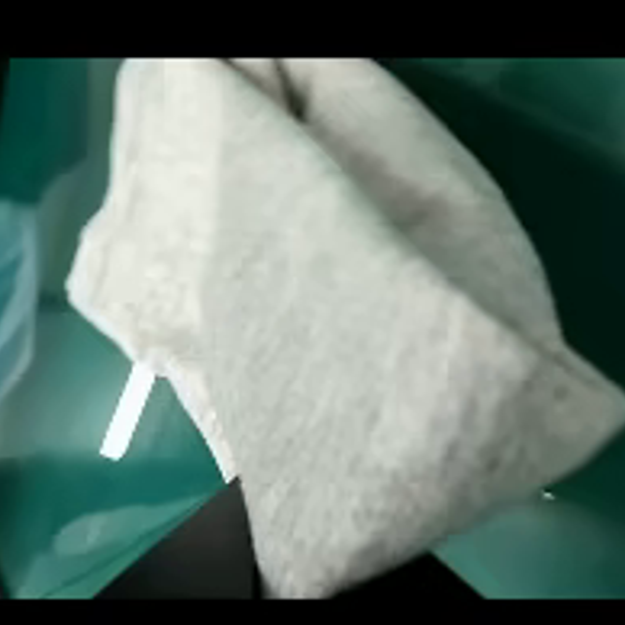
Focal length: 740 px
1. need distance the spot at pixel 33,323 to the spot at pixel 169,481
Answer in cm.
17.6 centimeters.
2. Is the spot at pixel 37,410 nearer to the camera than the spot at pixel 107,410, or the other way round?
The spot at pixel 107,410.
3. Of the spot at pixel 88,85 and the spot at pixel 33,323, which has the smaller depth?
The spot at pixel 88,85.
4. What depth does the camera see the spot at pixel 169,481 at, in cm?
39.7 centimeters.
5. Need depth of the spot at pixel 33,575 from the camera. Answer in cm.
52.3 centimeters.
